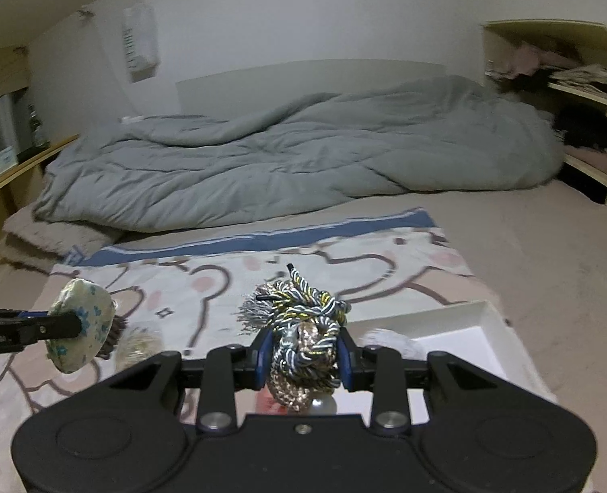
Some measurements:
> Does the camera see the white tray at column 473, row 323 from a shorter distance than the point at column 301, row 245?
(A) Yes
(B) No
A
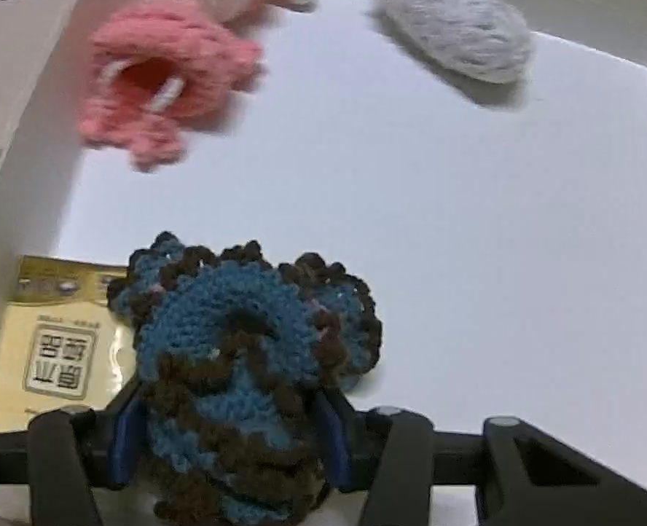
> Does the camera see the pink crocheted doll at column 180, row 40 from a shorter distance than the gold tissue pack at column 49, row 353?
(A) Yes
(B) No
B
